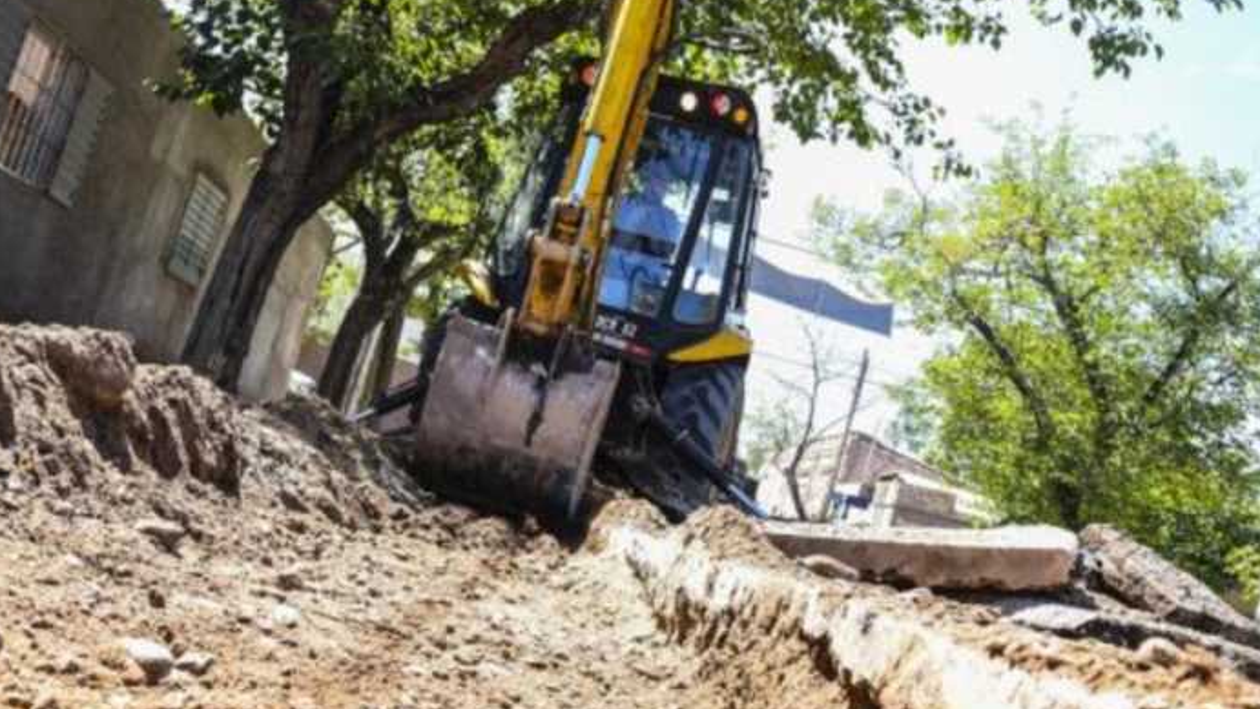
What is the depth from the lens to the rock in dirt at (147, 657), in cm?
316.6
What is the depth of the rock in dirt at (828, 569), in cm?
690.2
